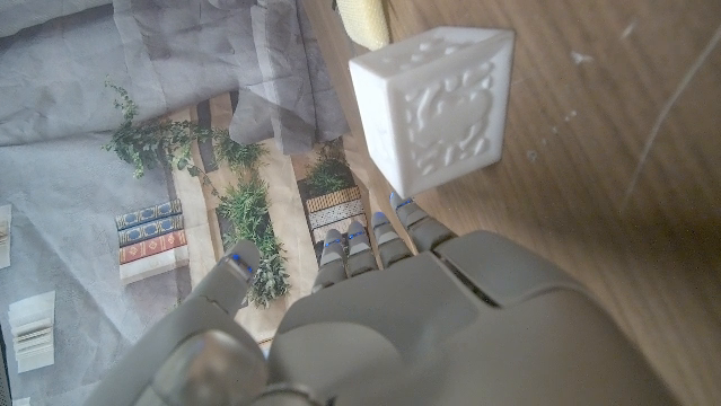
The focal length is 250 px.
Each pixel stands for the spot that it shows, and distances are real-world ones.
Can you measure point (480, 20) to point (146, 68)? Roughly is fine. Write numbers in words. eighty-two centimetres
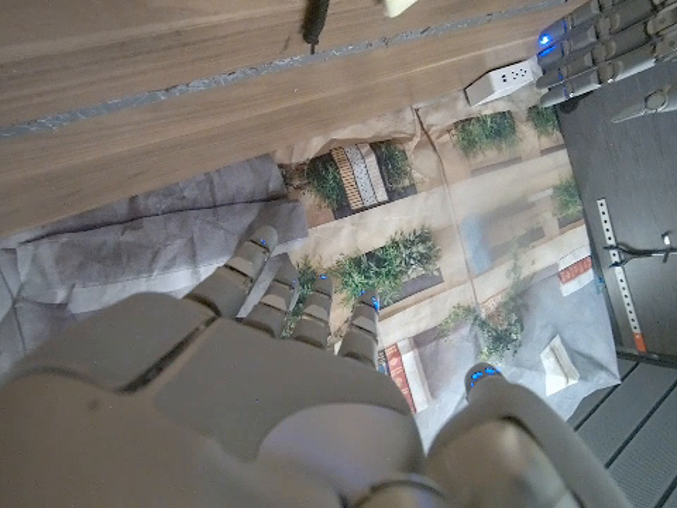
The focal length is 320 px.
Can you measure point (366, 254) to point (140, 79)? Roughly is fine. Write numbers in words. forty-five centimetres
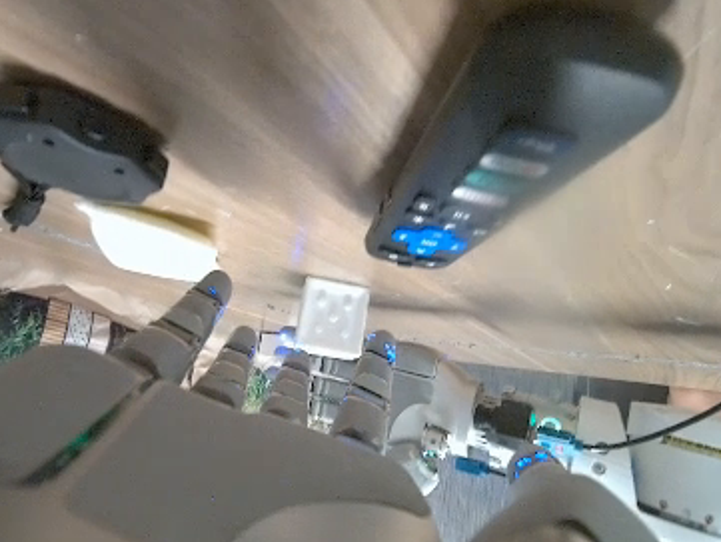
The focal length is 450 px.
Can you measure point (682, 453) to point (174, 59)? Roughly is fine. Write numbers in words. thirty-five centimetres
